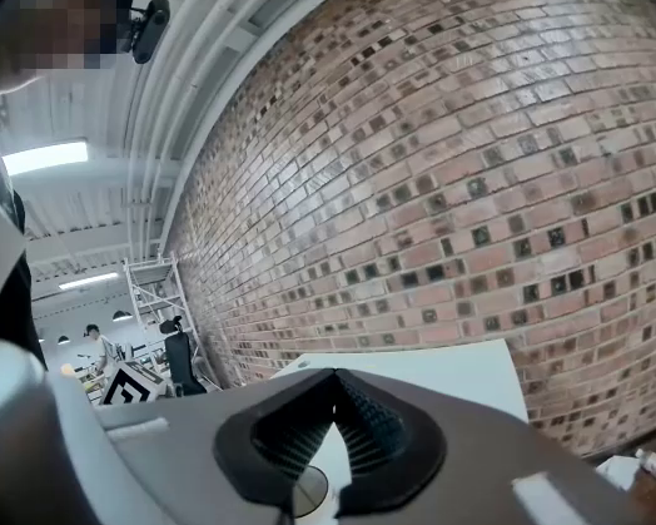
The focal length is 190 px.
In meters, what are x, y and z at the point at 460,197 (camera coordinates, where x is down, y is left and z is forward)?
(-0.173, -0.335, 0.414)

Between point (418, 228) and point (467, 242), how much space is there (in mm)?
135

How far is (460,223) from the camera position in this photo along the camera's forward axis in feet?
1.39

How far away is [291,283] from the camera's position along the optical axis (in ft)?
2.70

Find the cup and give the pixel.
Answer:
[299,493]

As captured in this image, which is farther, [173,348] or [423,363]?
[173,348]

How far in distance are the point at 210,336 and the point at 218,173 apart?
1.51m

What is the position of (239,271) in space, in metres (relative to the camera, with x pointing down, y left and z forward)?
(0.047, 0.527, 1.076)

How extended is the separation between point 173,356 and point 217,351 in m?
0.44

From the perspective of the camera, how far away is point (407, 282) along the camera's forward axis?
1.728 ft

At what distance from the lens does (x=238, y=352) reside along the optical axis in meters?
1.31

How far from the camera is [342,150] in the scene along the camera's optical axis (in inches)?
23.22

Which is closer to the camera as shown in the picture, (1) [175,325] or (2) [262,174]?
(2) [262,174]

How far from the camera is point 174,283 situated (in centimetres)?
233.7

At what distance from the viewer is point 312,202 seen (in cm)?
69.2

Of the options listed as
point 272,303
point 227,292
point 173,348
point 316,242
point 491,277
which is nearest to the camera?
point 491,277

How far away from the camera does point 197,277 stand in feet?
5.26

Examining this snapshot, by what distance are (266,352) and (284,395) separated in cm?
115.7
